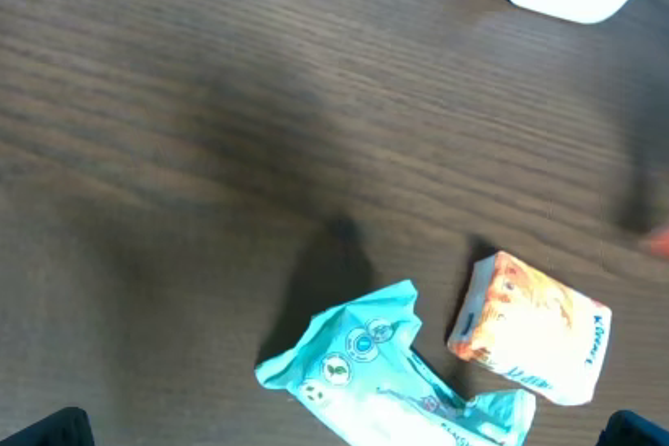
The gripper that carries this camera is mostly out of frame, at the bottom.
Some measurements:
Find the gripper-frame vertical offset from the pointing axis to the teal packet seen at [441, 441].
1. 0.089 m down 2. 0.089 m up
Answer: 1
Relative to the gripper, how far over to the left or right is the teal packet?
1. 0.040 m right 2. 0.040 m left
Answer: 1
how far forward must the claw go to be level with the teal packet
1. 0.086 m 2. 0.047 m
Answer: 1
